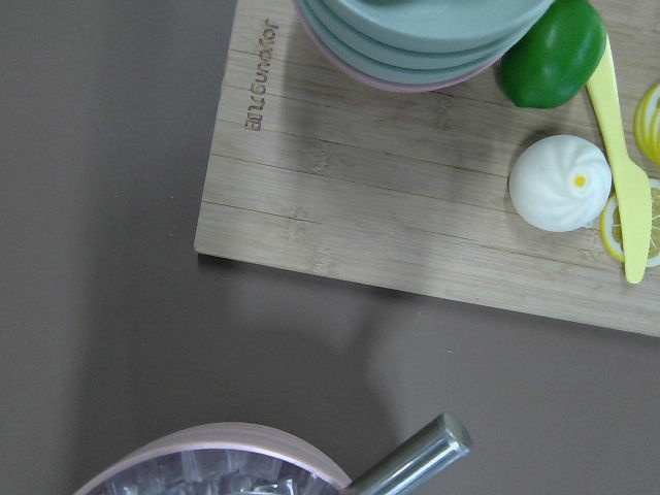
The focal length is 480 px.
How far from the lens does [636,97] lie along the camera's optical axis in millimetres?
316

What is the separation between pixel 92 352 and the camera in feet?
1.074

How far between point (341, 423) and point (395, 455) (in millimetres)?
127

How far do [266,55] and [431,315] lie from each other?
20.4 cm

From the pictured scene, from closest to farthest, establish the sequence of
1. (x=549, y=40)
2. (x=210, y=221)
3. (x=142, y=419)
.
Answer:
1. (x=549, y=40)
2. (x=210, y=221)
3. (x=142, y=419)

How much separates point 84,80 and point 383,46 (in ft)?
0.709

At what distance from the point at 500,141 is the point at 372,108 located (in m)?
0.086

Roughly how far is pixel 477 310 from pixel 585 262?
0.077 m

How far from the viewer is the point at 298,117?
0.306m

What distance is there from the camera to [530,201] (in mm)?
292

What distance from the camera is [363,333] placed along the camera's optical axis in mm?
330

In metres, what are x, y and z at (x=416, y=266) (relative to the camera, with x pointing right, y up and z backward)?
(0.056, -0.014, -0.314)

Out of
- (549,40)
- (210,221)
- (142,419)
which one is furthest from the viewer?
(142,419)

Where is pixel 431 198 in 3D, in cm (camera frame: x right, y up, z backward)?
(6.5, 3.1, -31.1)

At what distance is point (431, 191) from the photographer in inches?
12.22

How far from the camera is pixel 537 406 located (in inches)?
13.19

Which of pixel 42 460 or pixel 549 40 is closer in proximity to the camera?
pixel 549 40

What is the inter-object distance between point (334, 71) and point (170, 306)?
191 mm

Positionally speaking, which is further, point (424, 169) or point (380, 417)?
point (380, 417)

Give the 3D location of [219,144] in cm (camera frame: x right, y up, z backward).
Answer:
(-7.2, 6.5, -30.6)

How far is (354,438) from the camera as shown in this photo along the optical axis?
1.096ft

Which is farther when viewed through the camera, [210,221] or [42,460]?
[42,460]

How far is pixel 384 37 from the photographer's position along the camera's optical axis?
0.667 ft
